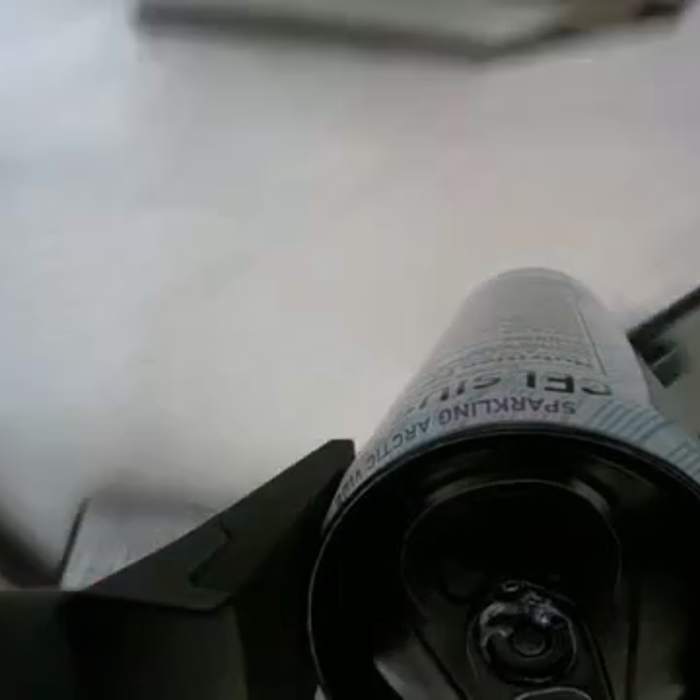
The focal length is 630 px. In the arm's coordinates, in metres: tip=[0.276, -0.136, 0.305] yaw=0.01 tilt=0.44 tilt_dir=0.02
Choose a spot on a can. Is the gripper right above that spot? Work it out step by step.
Can: at (537, 467)
Where the gripper would land: (237, 231)
Error right in the image: about -0.015 m (measured in the arm's xy plane; from this camera angle, the point appears right of the landing spot)
Error up in the image: about 0.020 m (measured in the arm's xy plane; from this camera angle, the point appears below the landing spot)
Image right, in the arm's axes = (cos(yaw), sin(yaw)) = (cos(0.01), sin(0.01)) = (1.000, 0.010)
Image up, in the arm's axes = (-sin(yaw), cos(yaw)) = (-0.010, 1.000)
Move = error right * image right + error up * image up = -0.015 * (1.000, 0.010) + 0.020 * (-0.010, 1.000) = (-0.015, 0.020) m
New position = tip + move = (0.276, -0.136) + (-0.015, 0.020) = (0.261, -0.116) m
Distance to move = sqrt((-0.015)^2 + 0.020^2) = 0.025 m
Lined up (within 0.02 m)? 0.025 >= 0.02, so no
